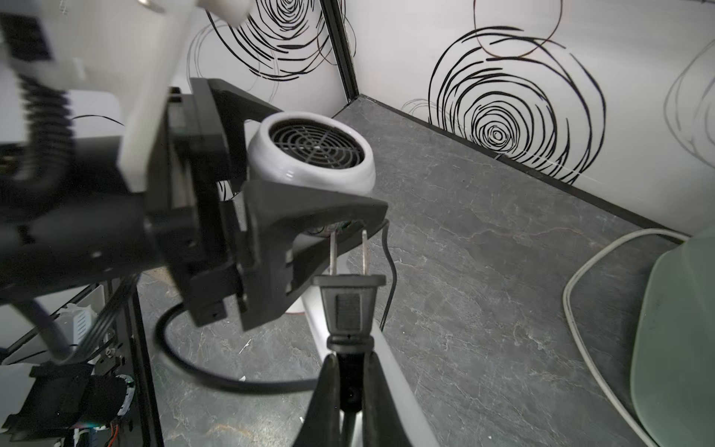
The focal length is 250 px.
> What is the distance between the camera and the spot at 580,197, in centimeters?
40.0cm from the camera.
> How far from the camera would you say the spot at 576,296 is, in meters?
It's 0.331m away.
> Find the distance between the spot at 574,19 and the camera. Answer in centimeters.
That's 31.0cm.
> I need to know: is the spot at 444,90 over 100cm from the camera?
no
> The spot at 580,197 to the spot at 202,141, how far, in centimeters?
The distance is about 52.4cm.
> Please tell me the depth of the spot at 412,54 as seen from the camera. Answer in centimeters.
Approximately 52.9cm.
